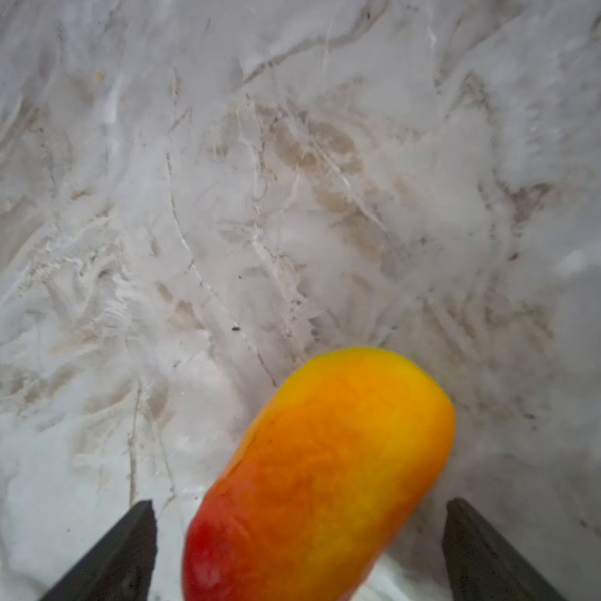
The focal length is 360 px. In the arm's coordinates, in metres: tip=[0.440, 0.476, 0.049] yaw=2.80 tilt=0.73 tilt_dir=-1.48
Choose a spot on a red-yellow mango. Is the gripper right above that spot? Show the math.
Red-yellow mango: at (323, 490)
Spot straight below the gripper: (296, 518)
Error right in the picture ≈ 0.013 m
Error up in the picture ≈ 0.012 m
Picture right, in the arm's axes = (cos(yaw), sin(yaw)) = (cos(2.80), sin(2.80)) = (-0.942, 0.335)
Picture up, in the arm's axes = (-sin(yaw), cos(yaw)) = (-0.335, -0.942)
Move = error right · picture right + error up · picture up = 0.013 · (-0.942, 0.335) + 0.012 · (-0.335, -0.942) = (-0.016, -0.007) m
Goal = tip + move = (0.440, 0.476) + (-0.016, -0.007) = (0.424, 0.469) m
Distance to move = √((-0.016)² + (-0.007)²) = 0.017 m
Lined up (within 0.02 m)? 0.017 < 0.02, so yes
